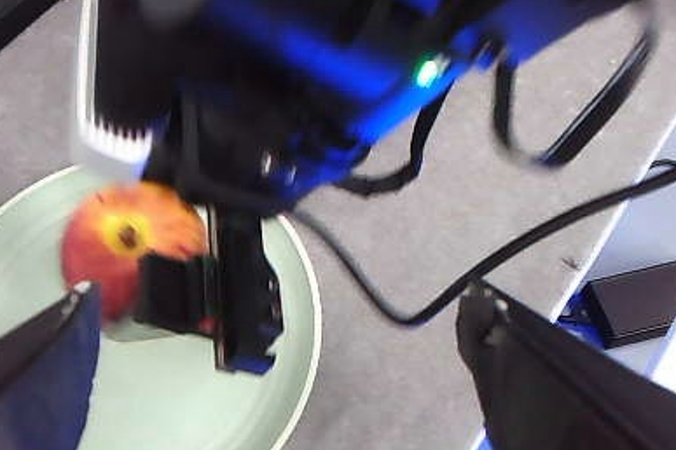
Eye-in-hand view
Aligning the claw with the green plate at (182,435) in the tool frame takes 49 mm left and 200 mm down.
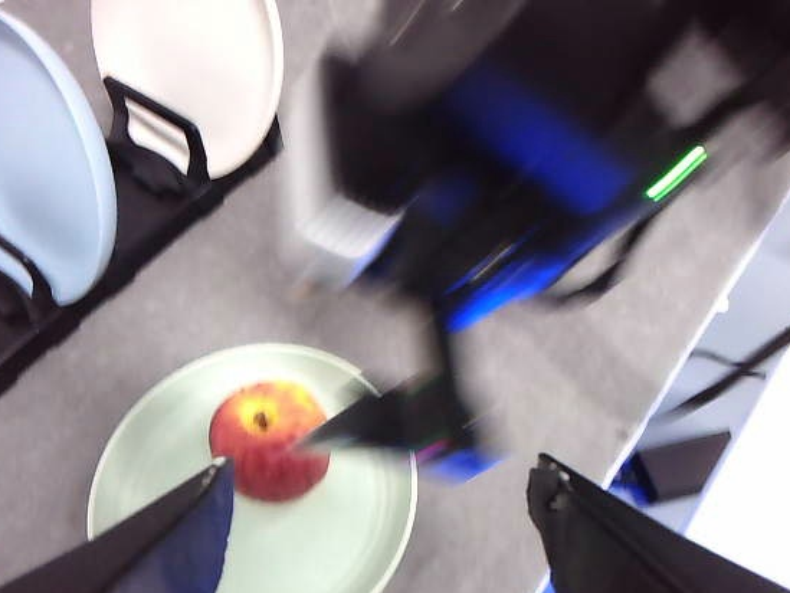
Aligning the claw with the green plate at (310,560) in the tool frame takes 45 mm left and 191 mm down.
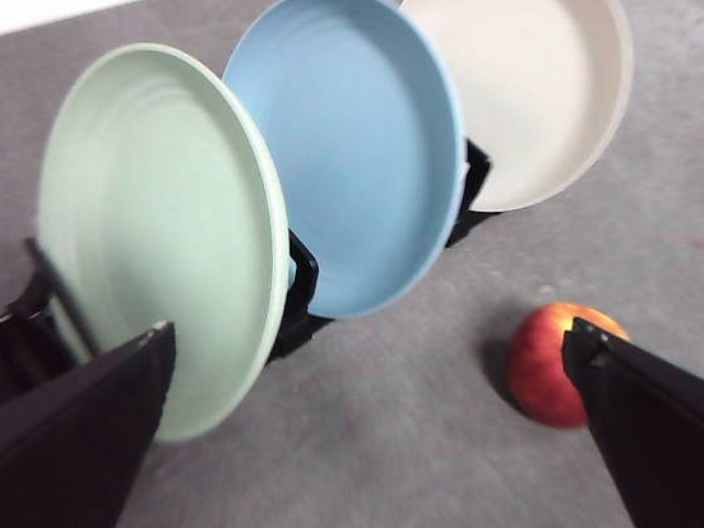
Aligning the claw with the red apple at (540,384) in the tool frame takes 97 mm right and 134 mm down.
